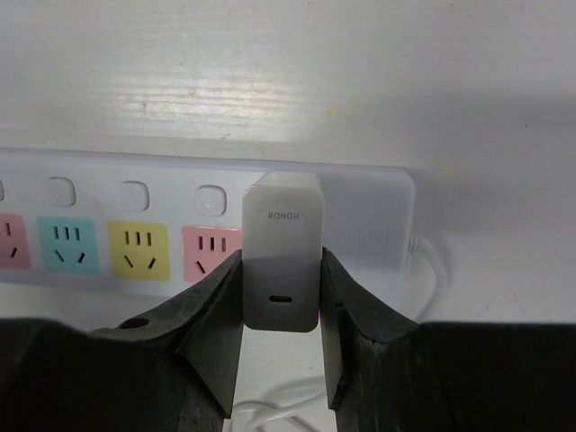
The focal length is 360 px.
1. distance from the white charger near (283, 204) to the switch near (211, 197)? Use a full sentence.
distance from the white charger near (283, 204) to the switch near (211, 197) is roughly 6.7 cm
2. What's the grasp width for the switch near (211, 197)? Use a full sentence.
From the image, the width of the switch near (211, 197) is estimated at 1.5 cm.
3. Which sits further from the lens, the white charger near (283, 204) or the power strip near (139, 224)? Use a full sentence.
Of the pair the power strip near (139, 224) and the white charger near (283, 204), the one farther out is the power strip.
